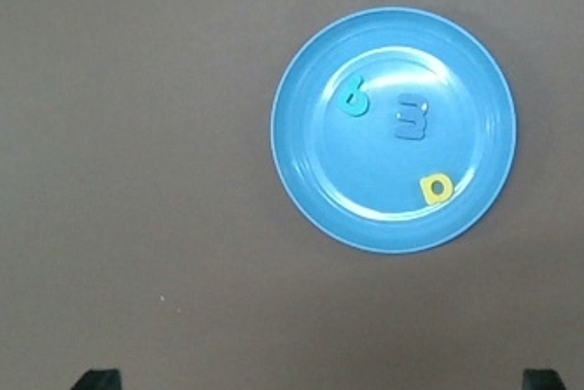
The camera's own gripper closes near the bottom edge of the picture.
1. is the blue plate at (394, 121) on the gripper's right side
Yes
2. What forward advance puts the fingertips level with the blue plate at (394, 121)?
About 40.0 centimetres
